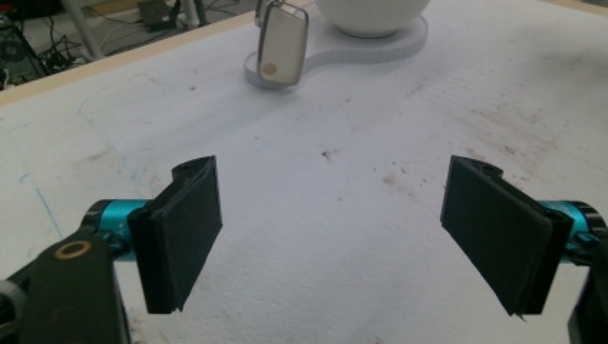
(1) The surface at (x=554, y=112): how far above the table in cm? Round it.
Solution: 0
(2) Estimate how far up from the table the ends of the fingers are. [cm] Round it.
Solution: 8
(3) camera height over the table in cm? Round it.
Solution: 17
